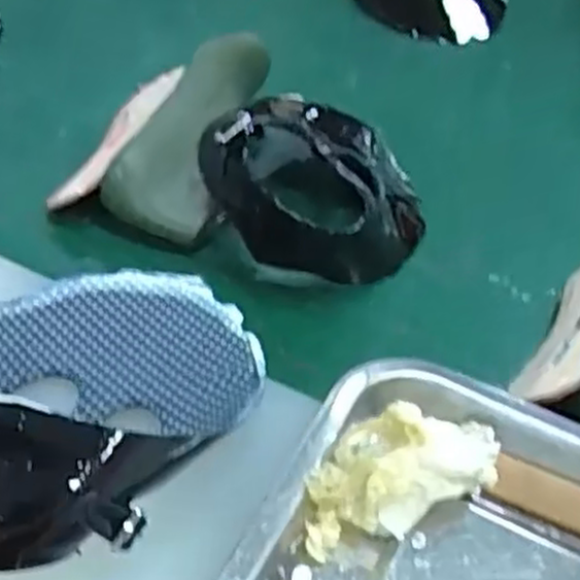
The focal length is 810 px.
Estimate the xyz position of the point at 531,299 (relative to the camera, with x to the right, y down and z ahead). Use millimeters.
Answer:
(151, 7, 526)

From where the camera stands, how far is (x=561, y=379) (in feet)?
1.442

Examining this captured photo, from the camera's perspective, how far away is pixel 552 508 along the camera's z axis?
0.359 meters

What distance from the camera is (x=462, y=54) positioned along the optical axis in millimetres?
739

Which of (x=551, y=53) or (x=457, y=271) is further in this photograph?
(x=551, y=53)

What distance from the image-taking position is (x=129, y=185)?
0.524 meters

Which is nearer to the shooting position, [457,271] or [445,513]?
[445,513]

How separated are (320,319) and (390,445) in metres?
0.169

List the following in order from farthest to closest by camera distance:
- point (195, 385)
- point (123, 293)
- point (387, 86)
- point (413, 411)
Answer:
point (387, 86) > point (123, 293) > point (195, 385) > point (413, 411)

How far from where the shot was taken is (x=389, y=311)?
50.7cm

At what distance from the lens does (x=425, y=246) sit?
556mm

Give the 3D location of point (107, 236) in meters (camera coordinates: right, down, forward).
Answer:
(-0.120, -0.034, 0.535)

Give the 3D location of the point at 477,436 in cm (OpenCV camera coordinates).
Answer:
(8.1, 6.3, 35.1)

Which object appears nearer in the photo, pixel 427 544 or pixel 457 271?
pixel 427 544

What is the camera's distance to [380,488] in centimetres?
32.3

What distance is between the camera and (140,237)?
1.749ft

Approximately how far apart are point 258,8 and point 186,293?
0.462 metres

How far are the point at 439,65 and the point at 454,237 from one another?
21.3 centimetres

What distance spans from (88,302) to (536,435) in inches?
8.92

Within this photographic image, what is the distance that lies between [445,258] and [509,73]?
24.1 centimetres

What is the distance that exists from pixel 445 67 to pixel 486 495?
0.461 metres

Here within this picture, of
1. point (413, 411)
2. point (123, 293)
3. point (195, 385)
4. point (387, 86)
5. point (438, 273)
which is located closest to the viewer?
point (413, 411)

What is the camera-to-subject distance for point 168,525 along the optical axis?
31.5cm
